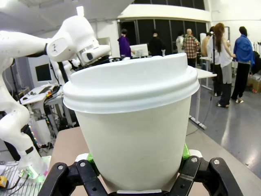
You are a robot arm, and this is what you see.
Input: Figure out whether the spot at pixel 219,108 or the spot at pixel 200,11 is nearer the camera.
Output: the spot at pixel 219,108
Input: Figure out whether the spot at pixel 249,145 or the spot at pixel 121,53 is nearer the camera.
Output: the spot at pixel 249,145
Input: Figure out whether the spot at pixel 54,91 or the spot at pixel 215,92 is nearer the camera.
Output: the spot at pixel 54,91
